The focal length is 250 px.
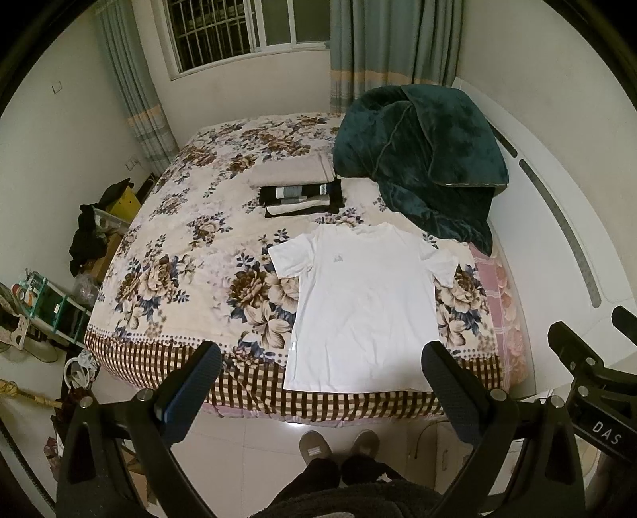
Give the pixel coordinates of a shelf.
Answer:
(52, 303)

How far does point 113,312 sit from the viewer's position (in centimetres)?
70.7

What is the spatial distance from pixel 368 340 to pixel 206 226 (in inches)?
29.64

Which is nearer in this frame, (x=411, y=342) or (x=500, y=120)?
(x=411, y=342)

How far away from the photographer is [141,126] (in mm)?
1422

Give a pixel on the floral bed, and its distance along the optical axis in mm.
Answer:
(179, 255), 837 mm

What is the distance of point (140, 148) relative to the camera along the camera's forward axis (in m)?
1.652

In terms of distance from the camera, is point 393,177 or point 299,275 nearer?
point 299,275

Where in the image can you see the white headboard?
(557, 223)

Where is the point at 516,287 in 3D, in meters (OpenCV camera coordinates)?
(0.772, 0.072, 0.713)

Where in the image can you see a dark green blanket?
[426, 159]

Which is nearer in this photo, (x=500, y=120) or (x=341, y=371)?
(x=341, y=371)

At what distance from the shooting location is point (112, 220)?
1.248 metres

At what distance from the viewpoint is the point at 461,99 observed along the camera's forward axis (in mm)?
779

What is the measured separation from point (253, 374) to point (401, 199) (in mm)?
813

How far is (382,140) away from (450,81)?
98.1cm

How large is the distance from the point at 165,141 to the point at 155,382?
200.6 centimetres

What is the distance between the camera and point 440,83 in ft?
3.759

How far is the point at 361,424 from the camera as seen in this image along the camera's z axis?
58.1 centimetres

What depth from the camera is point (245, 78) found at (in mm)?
1311

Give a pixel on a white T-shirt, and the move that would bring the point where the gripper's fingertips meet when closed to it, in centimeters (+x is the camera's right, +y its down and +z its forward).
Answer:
(362, 303), offset (13.1, 6.8, 57.6)

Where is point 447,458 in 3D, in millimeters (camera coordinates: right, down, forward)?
(527, 776, 660)
